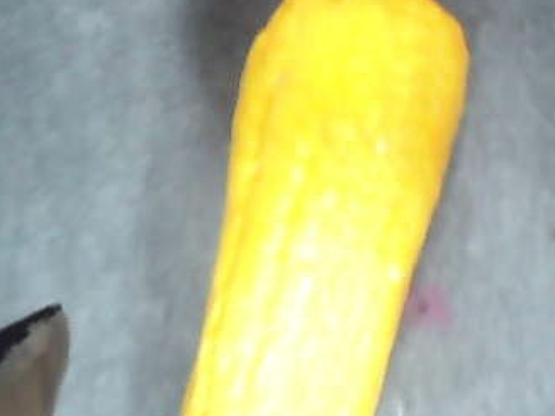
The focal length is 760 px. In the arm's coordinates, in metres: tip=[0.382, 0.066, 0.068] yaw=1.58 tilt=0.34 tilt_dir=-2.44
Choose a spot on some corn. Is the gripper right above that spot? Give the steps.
Corn: at (340, 199)
Going straight down, the gripper lands at: (359, 333)
Error right in the image ~ -0.003 m
Error up in the image ~ 0.025 m
Image right, in the arm's axes = (cos(yaw), sin(yaw)) = (cos(1.58), sin(1.58)) = (-0.009, 1.000)
Image up, in the arm's axes = (-sin(yaw), cos(yaw)) = (-1.000, -0.009)
Move = error right * image right + error up * image up = -0.003 * (-0.009, 1.000) + 0.025 * (-1.000, -0.009) = (-0.025, -0.003) m
Target = tip + move = (0.382, 0.066) + (-0.025, -0.003) = (0.357, 0.063) m
Distance to move = sqrt((-0.025)**2 + (-0.003)**2) = 0.025 m
Lined up (within 0.02 m)? 0.025 >= 0.02, so no
